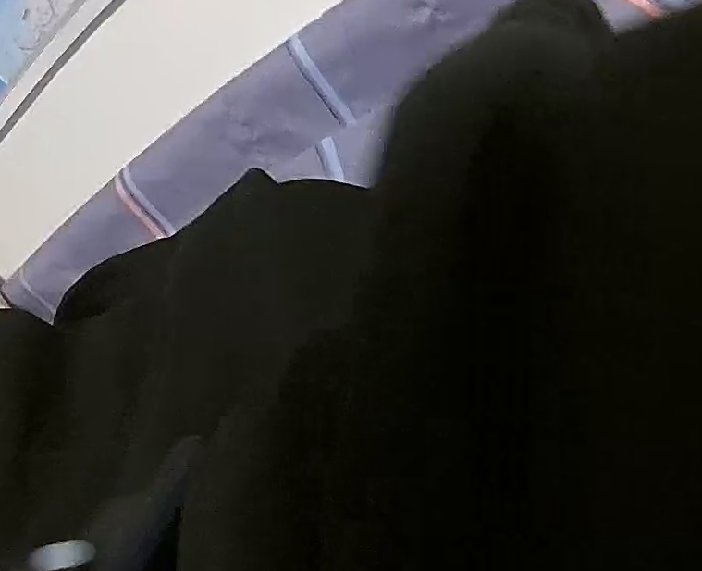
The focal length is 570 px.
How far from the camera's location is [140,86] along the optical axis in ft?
1.086

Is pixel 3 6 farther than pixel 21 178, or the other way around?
pixel 21 178

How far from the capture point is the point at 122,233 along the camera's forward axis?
1.305 feet

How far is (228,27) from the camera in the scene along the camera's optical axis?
298 millimetres

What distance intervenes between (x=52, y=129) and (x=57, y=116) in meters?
0.013

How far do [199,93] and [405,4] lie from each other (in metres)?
0.134

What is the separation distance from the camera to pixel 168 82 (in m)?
0.325

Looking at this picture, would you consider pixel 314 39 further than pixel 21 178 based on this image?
No

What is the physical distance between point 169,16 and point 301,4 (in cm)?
8.1

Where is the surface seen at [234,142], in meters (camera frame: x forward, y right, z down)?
(0.341, -0.072, -0.089)

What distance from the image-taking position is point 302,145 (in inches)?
13.39

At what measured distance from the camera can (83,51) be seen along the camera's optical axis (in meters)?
0.319

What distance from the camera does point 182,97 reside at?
0.329 metres

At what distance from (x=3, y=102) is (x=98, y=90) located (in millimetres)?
89

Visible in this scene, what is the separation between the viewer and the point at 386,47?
0.295m

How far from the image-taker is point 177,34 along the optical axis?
305mm

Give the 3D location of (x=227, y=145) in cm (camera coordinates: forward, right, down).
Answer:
(34.3, -7.7, -8.7)

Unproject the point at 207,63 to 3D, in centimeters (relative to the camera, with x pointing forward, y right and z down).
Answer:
(31.3, -8.6, -13.2)

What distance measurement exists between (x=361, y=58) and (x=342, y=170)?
0.219 ft

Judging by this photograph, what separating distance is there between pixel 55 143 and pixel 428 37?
0.270 metres
